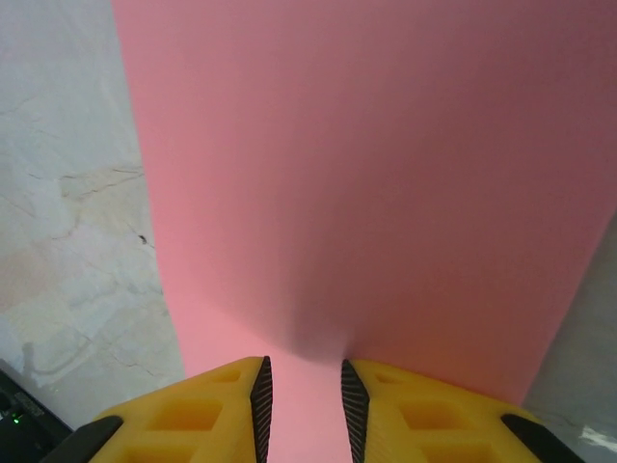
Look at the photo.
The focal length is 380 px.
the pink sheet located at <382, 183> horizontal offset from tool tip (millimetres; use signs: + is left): -12
